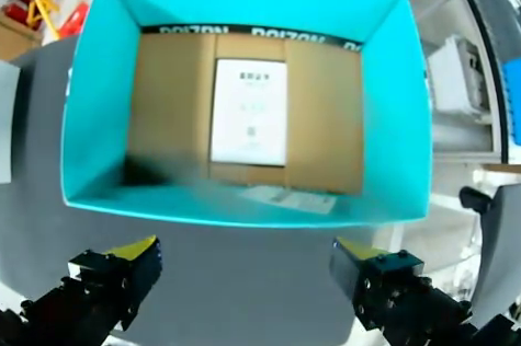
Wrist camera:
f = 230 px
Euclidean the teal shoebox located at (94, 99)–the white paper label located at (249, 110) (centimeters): 22.3
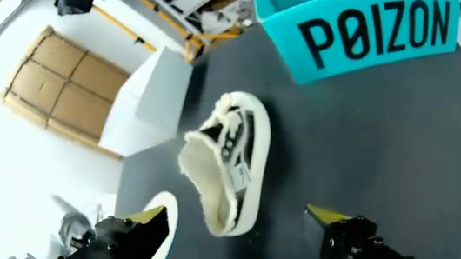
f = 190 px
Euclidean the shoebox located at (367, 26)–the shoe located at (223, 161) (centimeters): 29.5
